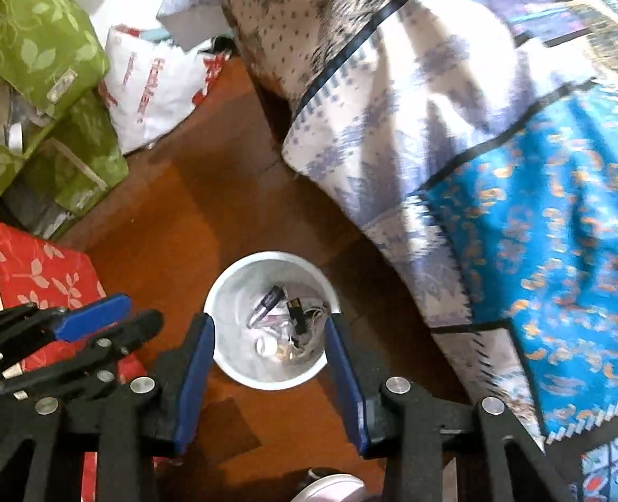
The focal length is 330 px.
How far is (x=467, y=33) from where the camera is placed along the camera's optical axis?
0.157m

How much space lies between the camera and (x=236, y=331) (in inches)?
20.60

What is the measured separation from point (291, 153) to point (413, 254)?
131 mm

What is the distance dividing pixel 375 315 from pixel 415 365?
12.4 cm

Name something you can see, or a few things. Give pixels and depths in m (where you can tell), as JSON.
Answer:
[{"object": "tangled white earphone cable", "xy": [307, 340]}, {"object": "white bin", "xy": [218, 301], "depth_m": 0.447}]

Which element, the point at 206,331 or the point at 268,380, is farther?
the point at 268,380

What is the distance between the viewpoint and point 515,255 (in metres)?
0.185

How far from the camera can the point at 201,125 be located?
0.730 meters

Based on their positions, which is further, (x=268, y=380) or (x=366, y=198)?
(x=268, y=380)

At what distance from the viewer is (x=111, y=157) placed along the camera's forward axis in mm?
656

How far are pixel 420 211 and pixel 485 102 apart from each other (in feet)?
0.314

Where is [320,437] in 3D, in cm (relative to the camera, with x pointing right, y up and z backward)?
(3.2, -34.9, -54.3)

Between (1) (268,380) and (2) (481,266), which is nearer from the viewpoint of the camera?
(2) (481,266)

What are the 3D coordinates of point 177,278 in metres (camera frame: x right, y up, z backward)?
(-0.273, -0.059, -0.644)

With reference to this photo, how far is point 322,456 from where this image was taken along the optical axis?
53.4 centimetres

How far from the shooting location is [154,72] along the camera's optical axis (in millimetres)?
592

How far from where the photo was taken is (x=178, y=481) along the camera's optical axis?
536mm

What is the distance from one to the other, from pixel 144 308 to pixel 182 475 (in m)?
0.384
